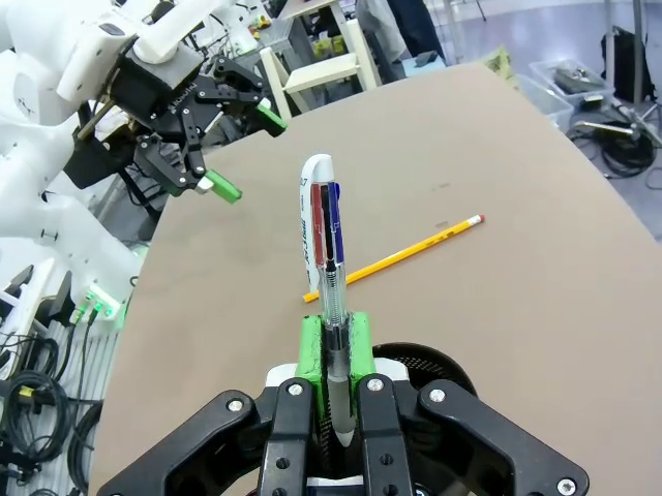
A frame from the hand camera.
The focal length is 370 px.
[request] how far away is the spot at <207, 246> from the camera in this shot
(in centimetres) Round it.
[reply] 46 centimetres
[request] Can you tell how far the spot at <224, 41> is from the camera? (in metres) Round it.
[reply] 1.79 metres
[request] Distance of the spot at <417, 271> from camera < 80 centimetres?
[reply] Yes
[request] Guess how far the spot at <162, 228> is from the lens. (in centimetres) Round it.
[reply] 54 centimetres
